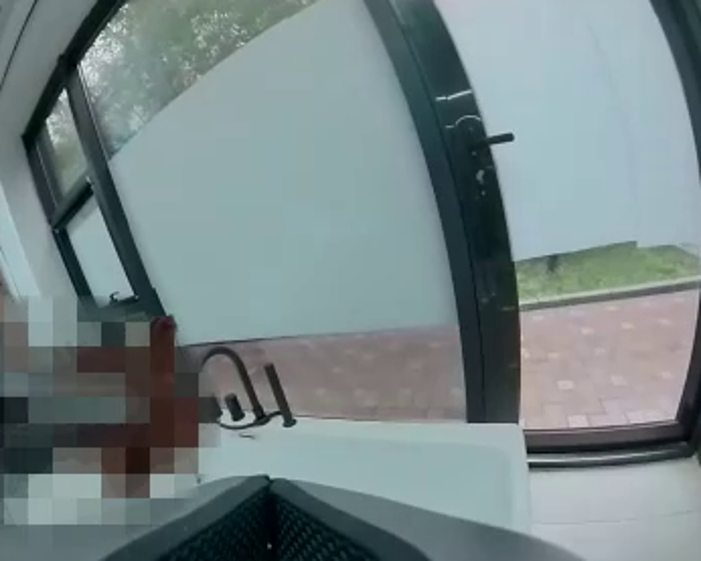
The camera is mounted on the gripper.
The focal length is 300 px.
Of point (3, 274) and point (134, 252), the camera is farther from point (3, 274).
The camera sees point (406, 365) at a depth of 1.3m.
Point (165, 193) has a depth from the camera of 1.3m.
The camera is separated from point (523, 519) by 0.4m.
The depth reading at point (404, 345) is 1.2m.
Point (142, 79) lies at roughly 1.2m from the camera.
